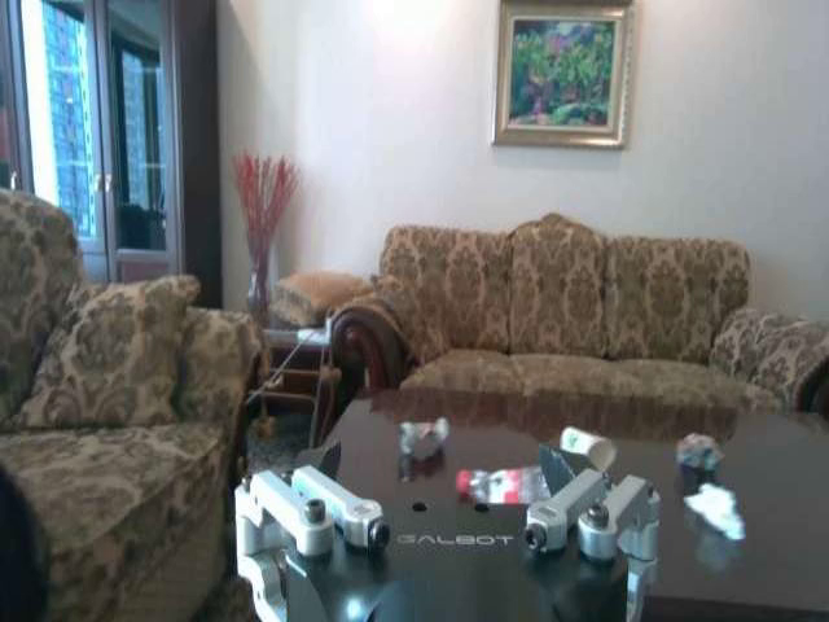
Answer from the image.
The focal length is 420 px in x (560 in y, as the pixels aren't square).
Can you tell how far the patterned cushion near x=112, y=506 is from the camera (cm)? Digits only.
88.8
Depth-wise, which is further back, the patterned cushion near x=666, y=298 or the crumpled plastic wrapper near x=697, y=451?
patterned cushion
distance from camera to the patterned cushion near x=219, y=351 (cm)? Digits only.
135.3
